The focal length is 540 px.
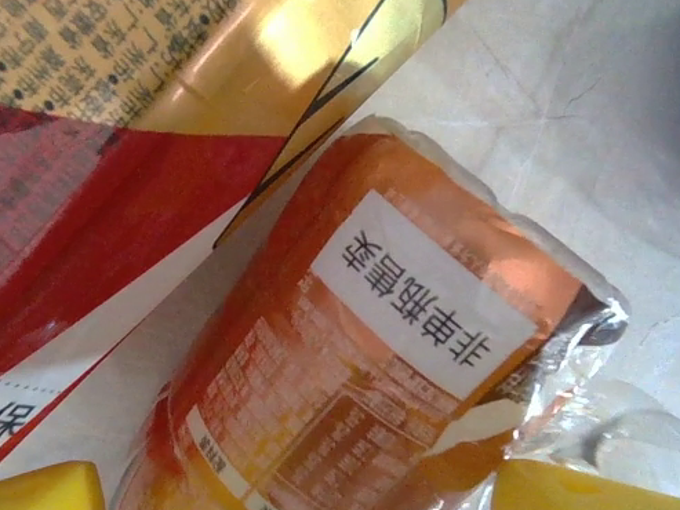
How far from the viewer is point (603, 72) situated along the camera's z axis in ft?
0.428

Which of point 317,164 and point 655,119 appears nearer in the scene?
point 317,164

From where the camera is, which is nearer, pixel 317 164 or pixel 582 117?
pixel 317 164

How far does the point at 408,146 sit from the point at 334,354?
1.17 inches

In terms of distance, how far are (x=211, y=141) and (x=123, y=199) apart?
12 mm

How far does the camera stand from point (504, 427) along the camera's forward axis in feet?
0.244

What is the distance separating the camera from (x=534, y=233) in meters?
0.070

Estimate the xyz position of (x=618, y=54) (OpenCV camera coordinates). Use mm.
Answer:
(63, -45, 130)

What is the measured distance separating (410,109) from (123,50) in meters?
0.081

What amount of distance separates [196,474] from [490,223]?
0.057 metres

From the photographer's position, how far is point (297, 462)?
2.96 inches

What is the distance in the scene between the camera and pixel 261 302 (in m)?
0.080

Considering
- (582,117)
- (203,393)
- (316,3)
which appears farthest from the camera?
(582,117)

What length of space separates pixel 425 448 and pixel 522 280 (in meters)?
0.026

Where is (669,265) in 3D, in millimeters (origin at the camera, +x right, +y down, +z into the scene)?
(83, 3, 144)

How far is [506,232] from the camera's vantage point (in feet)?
0.223

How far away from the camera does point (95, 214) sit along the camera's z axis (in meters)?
0.060

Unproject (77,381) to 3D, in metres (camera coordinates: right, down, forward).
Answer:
(-0.038, 0.018, 0.074)

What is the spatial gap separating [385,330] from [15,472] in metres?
0.116

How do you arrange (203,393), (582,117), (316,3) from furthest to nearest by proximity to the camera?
(582,117)
(203,393)
(316,3)

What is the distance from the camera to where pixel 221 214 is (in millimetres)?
72

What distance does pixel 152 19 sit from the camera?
54 millimetres

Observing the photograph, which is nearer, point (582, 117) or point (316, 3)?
point (316, 3)
